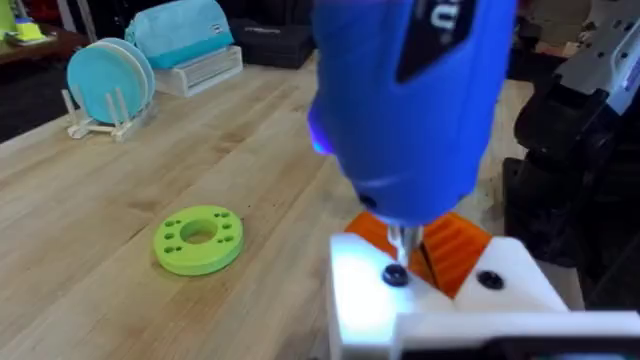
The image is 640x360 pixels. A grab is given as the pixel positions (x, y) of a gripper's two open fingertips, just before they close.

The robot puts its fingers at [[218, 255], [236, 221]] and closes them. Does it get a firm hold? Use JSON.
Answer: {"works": false, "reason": "finger_hits_object"}

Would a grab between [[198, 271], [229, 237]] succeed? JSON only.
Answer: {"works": false, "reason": "too_narrow"}

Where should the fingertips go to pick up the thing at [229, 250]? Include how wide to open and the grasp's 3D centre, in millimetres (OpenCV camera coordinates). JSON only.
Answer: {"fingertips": [[183, 294], [200, 236]], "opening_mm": 75, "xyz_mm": [-126, 80, 366]}

